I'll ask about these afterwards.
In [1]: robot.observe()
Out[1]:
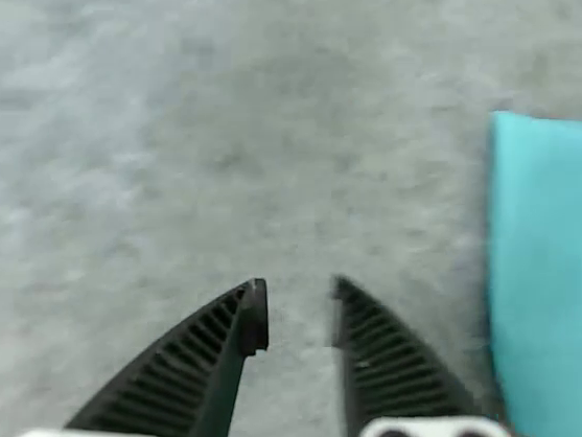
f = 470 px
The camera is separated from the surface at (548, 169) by 215 mm.
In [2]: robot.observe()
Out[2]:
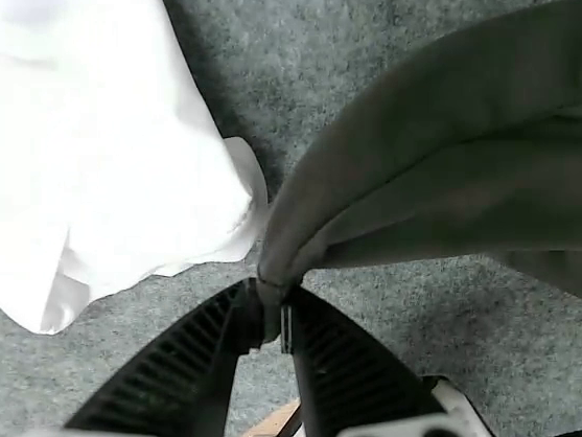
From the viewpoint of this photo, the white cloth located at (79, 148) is 165 mm away.
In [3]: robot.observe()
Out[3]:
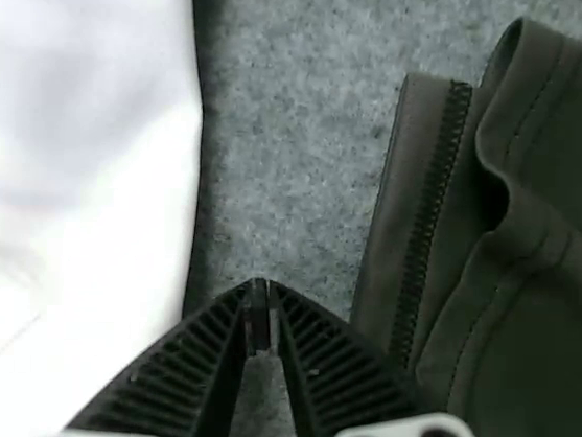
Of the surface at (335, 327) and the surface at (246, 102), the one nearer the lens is the surface at (335, 327).
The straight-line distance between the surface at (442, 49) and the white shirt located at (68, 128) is 101 mm.
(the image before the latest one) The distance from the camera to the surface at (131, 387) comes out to 90 mm.
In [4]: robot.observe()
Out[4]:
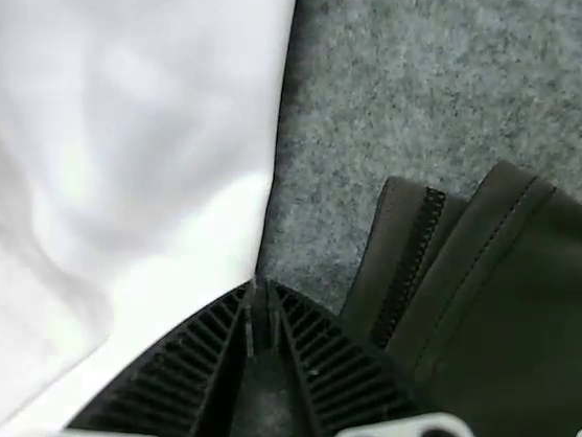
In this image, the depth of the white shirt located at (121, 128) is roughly 133 mm.
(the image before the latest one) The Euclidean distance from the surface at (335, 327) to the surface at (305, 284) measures 34 mm.
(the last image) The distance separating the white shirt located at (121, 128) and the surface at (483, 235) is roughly 109 mm.
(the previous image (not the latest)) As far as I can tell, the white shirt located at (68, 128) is 114 mm from the camera.
